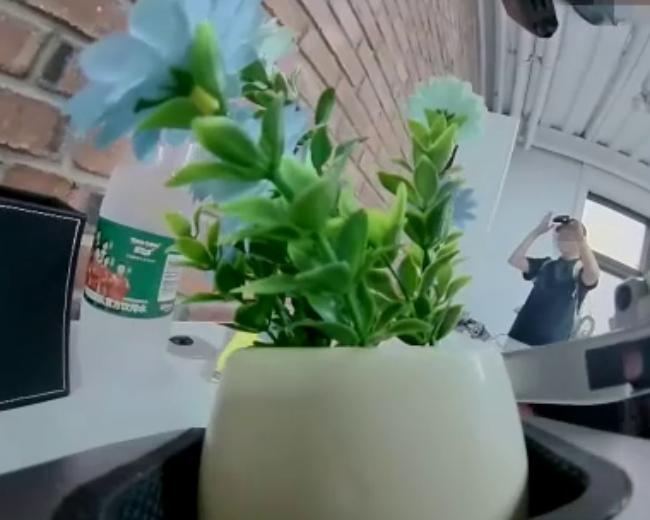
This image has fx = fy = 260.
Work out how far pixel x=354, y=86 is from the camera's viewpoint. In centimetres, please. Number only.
42.5
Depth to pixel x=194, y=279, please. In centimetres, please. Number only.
30.9
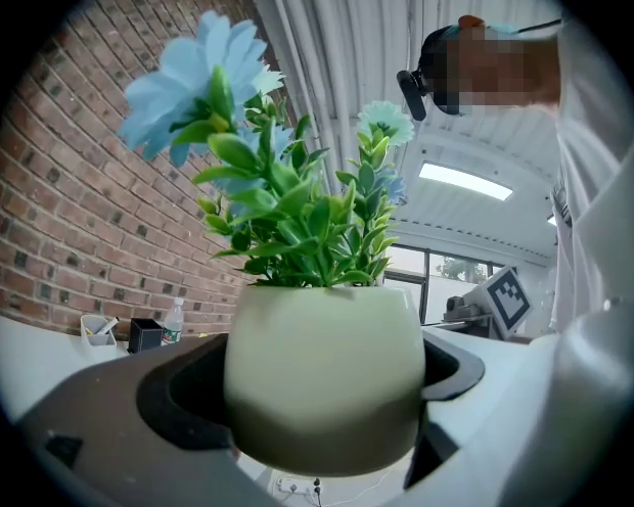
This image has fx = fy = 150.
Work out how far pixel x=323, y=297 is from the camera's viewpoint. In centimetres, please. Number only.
7.1
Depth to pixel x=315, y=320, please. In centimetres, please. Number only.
6.5
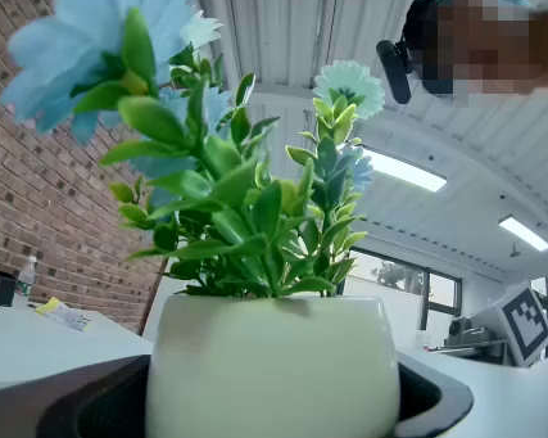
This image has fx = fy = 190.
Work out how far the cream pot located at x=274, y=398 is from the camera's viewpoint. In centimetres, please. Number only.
4.6
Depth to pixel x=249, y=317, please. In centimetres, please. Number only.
6.4
